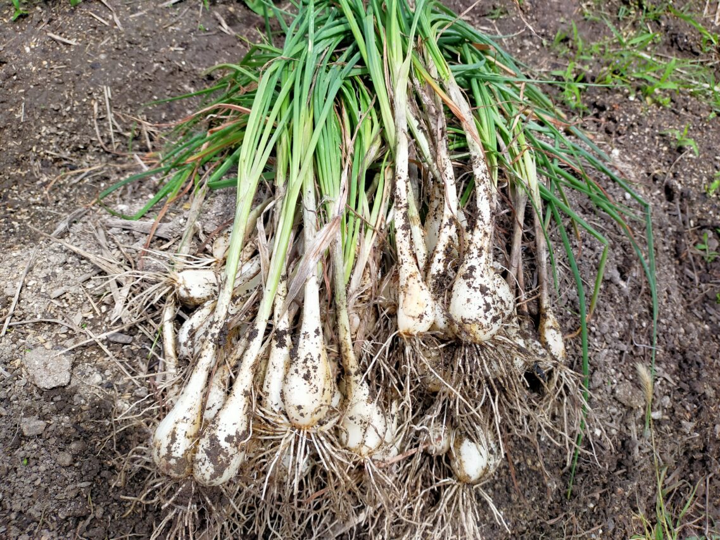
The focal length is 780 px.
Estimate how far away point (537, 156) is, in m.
0.527
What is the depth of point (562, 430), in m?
0.503
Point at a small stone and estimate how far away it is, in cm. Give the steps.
Location: (48, 367)
Endpoints: (24, 358), (69, 375)
Size in pixels = sqrt((69 - 24)^2 + (375 - 358)^2) = 48 px
Physical size ≈ 3.0 cm
Depth = focal length * physical size / size in pixels = 780 * 3.0 / 48 = 48.8 cm
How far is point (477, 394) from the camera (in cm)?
45.6
